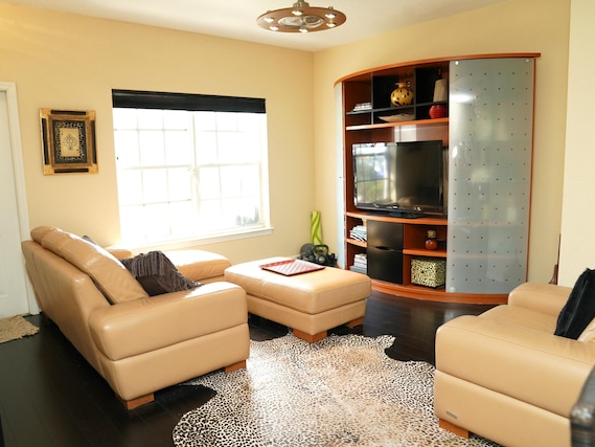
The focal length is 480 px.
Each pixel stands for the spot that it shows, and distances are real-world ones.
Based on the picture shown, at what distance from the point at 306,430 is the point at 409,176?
10.0 ft

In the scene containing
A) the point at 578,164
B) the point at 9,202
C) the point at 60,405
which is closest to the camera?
the point at 60,405

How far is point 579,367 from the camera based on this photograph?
5.84 ft

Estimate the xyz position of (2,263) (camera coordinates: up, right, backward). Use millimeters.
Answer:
(-360, -2671, -4306)

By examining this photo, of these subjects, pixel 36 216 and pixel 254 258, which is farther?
pixel 254 258

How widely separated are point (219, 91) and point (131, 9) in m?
1.35

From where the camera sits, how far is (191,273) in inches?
167

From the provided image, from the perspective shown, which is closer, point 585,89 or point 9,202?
point 585,89

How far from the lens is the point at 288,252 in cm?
636

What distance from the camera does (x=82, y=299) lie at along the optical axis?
105 inches

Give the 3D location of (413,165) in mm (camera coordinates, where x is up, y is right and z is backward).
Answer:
(578, 1167, -4783)

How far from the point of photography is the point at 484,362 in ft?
6.82

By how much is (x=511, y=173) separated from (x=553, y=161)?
391 mm

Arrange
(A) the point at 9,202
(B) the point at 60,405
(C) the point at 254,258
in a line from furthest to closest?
(C) the point at 254,258 > (A) the point at 9,202 > (B) the point at 60,405

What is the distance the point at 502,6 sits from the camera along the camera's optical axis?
14.7 ft

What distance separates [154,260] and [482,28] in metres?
3.85

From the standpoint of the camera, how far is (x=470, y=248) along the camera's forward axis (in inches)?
174

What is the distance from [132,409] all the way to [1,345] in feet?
5.56

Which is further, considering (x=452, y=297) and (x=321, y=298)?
(x=452, y=297)

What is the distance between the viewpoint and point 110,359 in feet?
8.45

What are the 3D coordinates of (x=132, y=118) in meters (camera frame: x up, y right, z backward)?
(1.10, -1.74, -5.02)

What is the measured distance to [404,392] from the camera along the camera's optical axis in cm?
276

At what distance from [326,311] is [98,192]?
2.68 metres
